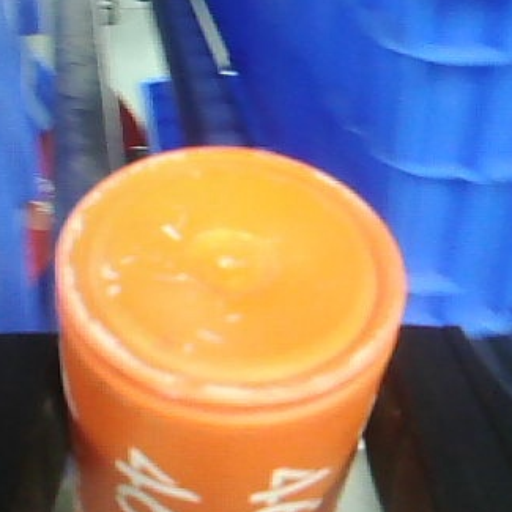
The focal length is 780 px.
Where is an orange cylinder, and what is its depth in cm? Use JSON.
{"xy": [230, 282], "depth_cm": 9.0}
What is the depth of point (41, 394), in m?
0.095
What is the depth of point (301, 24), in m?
0.355
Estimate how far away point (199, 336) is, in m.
0.084
